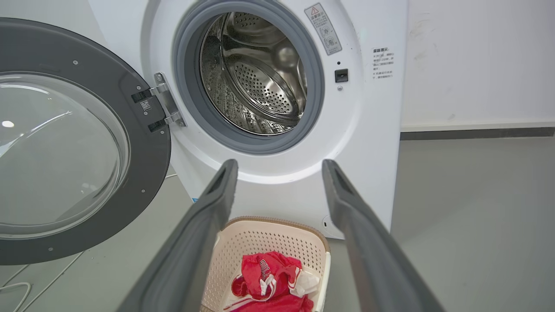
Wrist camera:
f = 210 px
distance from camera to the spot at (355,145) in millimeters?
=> 428 millimeters.
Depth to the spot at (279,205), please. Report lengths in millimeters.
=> 605 millimeters.
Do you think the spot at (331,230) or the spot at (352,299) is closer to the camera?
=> The spot at (352,299).
